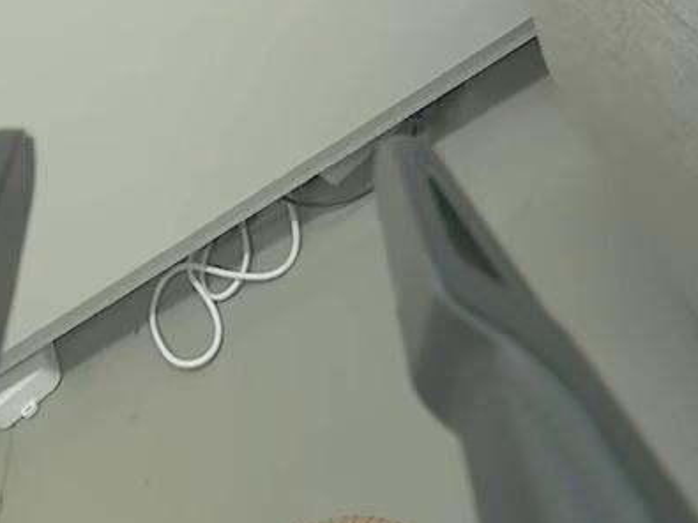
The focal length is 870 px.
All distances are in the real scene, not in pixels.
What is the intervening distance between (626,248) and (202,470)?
0.399 m

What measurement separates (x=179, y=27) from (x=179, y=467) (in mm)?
394

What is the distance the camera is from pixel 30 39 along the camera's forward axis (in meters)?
0.698

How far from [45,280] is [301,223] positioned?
0.272m

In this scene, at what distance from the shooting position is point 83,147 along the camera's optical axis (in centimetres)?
77.8

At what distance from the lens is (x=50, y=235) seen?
0.829 meters

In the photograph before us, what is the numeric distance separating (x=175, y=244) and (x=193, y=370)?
12.5cm

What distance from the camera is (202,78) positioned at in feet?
2.501

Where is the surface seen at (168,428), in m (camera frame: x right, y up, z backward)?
(-0.172, -0.157, -0.833)

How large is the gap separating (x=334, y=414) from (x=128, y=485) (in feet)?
0.715

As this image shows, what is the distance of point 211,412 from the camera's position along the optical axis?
0.822m

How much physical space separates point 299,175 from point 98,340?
316 mm

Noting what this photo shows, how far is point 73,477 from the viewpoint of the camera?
85.9 centimetres

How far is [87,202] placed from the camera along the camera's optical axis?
818mm

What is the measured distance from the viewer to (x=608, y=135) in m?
0.421

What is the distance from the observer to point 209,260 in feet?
3.150

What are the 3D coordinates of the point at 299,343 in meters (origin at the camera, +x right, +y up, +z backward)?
(-0.048, -0.074, -0.817)

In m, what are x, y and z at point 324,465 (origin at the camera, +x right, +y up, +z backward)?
(-0.023, -0.160, -0.723)
